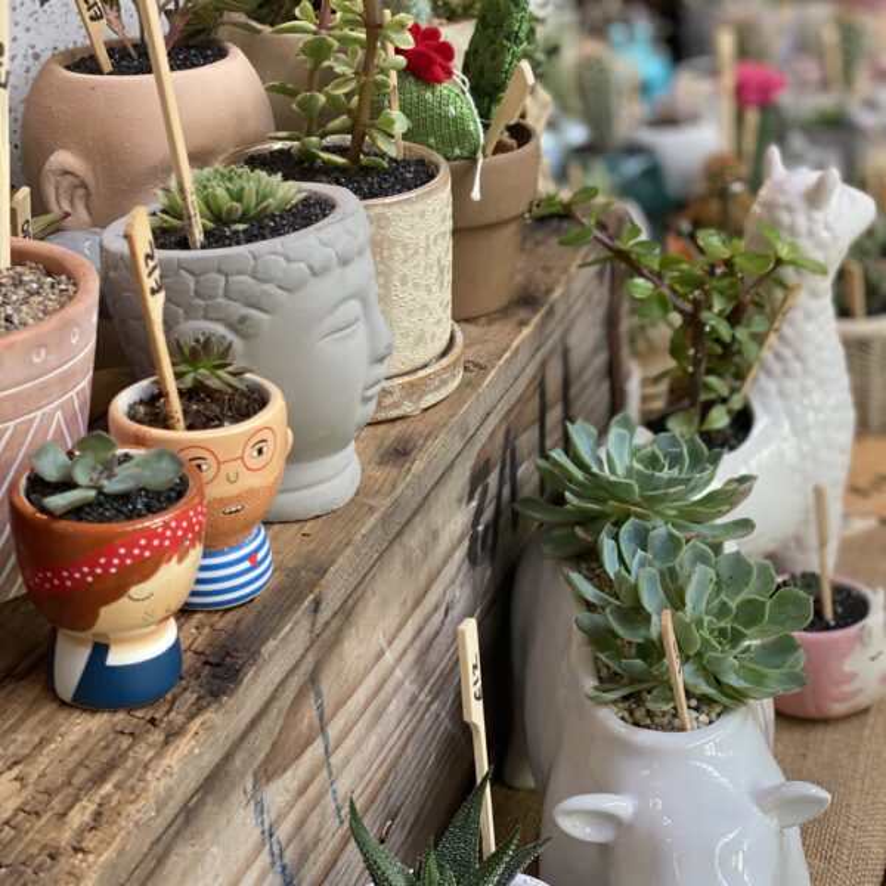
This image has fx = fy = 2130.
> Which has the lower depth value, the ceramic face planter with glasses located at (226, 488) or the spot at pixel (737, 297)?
ceramic face planter with glasses located at (226, 488)
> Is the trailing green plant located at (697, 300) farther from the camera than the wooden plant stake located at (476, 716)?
yes
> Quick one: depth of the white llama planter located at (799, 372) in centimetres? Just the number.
106
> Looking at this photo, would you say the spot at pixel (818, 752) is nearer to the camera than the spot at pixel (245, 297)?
no
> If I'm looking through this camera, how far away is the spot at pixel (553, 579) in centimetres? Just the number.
94
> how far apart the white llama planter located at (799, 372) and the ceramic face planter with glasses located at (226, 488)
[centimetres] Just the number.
42
